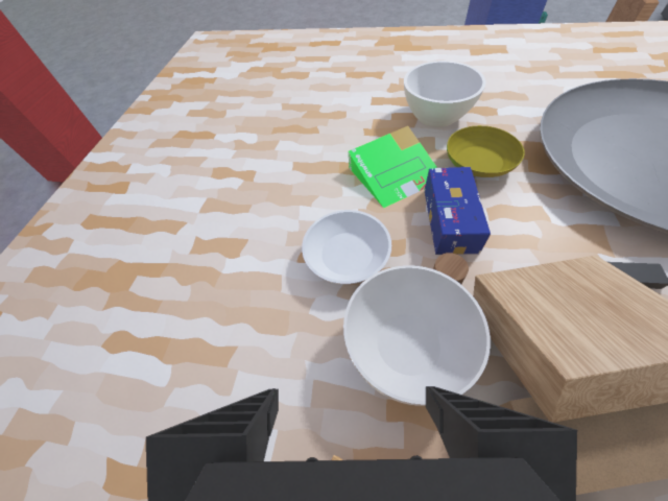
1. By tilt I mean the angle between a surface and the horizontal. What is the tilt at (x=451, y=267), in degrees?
0
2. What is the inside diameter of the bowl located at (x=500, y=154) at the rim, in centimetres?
8
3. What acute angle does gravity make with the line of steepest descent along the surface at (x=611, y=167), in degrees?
90
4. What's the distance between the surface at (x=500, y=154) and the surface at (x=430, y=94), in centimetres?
14
